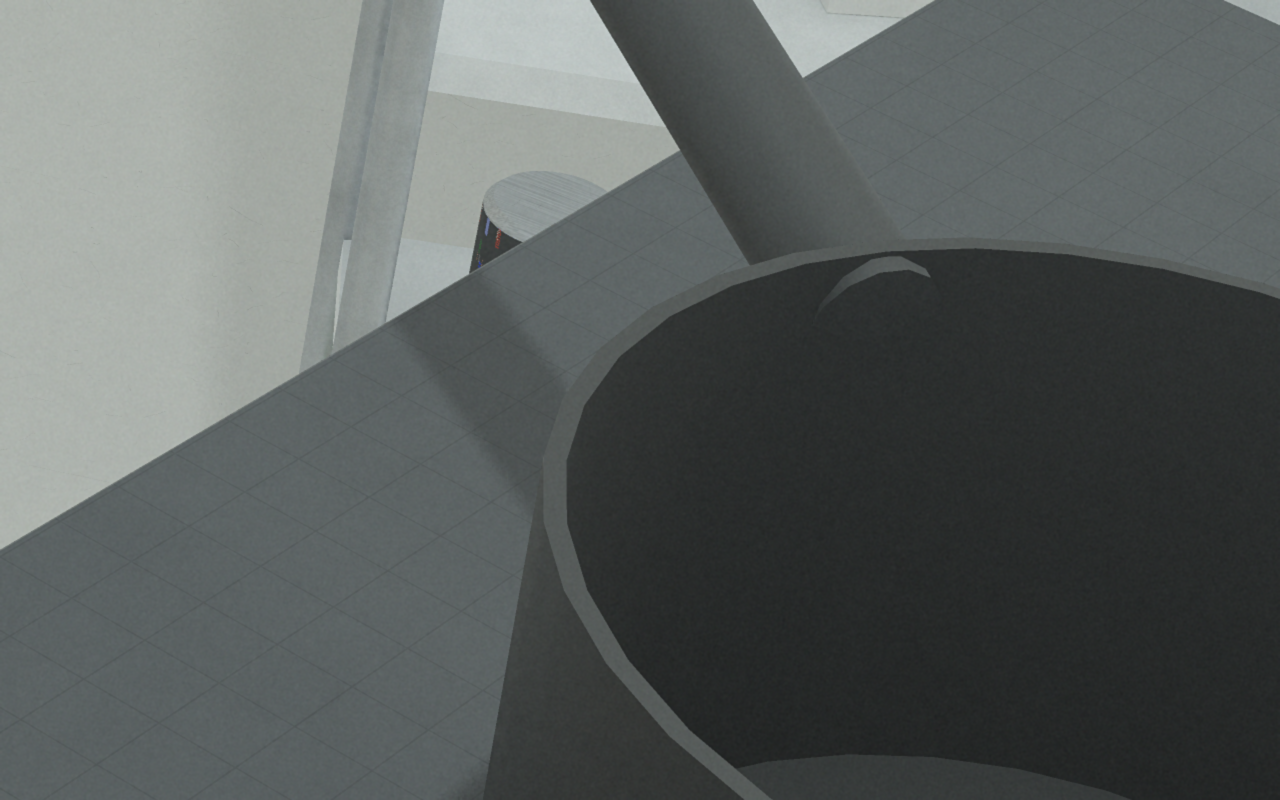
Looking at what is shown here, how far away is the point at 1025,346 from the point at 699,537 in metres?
0.056

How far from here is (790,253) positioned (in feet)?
1.990

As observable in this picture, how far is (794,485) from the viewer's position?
2.026 ft

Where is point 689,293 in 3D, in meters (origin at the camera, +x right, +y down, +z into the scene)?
(0.007, -0.015, 0.581)

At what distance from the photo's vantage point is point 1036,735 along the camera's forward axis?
2.148ft

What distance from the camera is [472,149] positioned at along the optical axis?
2.689 m

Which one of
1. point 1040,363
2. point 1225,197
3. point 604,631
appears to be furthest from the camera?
point 1225,197

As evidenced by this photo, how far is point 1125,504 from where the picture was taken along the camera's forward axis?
63.2 centimetres

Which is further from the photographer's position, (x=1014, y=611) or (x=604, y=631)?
(x=1014, y=611)

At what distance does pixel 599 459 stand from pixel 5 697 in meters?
0.114

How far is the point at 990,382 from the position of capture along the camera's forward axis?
0.620m

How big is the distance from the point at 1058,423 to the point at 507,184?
125.3cm

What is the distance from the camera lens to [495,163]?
105.50 inches

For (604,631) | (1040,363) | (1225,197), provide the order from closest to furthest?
(604,631) → (1040,363) → (1225,197)

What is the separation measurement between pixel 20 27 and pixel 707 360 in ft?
7.139

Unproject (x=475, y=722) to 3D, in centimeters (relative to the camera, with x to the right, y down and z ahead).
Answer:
(-2.5, 5.0, 64.9)

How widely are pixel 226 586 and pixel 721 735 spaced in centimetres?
8.6

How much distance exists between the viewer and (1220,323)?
0.616 m

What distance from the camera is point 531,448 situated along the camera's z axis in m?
0.717

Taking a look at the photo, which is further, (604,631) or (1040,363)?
(1040,363)

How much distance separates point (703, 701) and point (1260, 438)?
0.092m

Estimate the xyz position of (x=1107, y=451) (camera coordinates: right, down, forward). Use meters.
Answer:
(0.070, 0.008, 0.628)
